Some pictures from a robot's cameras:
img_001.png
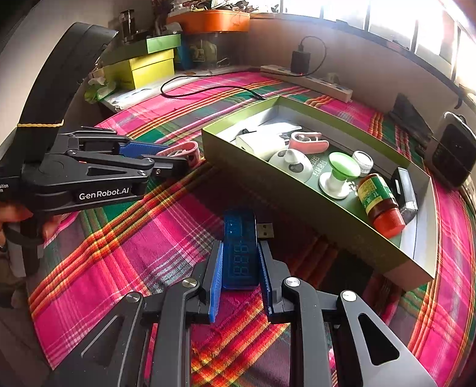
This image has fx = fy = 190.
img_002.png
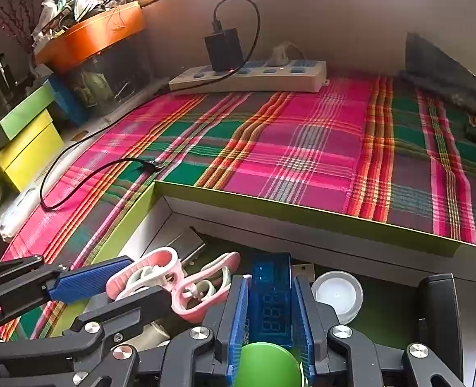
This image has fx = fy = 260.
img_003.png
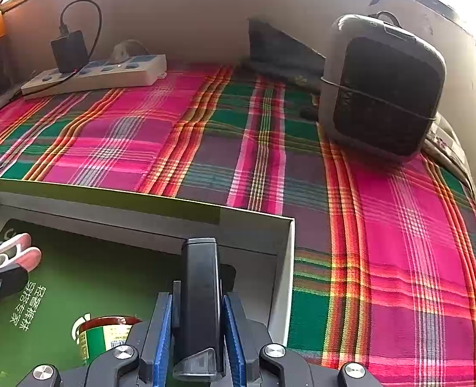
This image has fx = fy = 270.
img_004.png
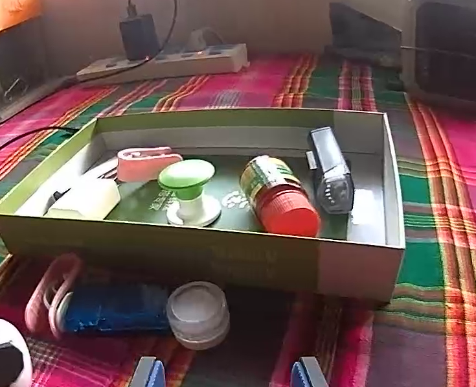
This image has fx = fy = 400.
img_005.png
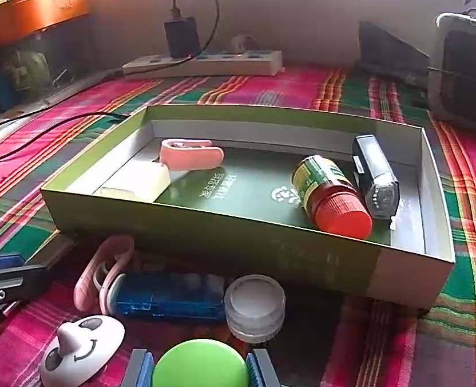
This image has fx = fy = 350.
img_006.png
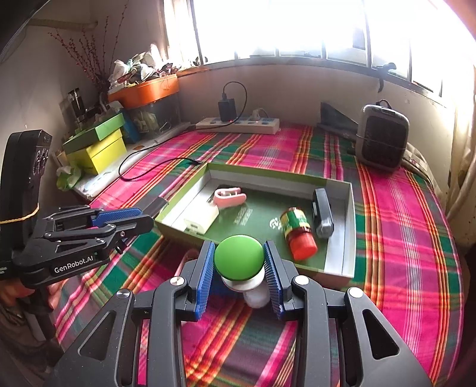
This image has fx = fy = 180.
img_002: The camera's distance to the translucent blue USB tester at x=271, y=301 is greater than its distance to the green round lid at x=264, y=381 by 37 mm.
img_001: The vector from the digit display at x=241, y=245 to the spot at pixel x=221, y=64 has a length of 616 mm.
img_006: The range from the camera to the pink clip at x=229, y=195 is 266 mm.
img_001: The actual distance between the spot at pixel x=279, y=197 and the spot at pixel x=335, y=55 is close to 514 mm.
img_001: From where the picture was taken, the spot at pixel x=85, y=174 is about 77 mm away.
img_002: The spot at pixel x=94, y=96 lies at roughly 456 mm from the camera.
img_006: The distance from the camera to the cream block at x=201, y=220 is 230 mm.
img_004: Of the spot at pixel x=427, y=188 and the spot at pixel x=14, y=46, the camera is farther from the spot at pixel x=14, y=46.
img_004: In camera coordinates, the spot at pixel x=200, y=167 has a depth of 238 mm.
